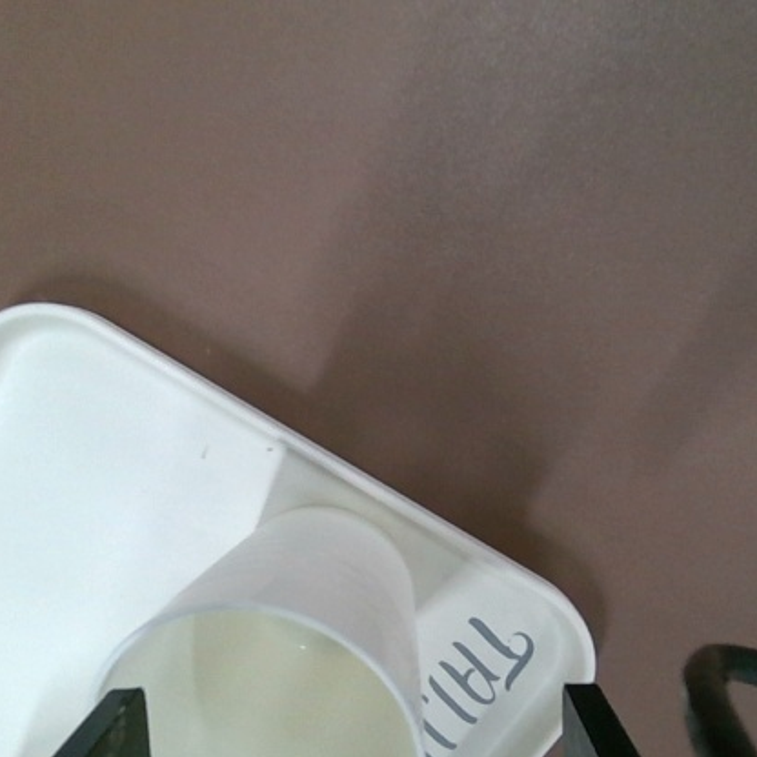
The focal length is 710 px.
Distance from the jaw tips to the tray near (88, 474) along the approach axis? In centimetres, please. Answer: 7.0 cm
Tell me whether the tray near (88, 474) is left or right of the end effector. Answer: left
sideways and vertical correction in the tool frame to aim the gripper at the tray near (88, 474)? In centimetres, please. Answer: left: 9.0 cm / up: 4.1 cm
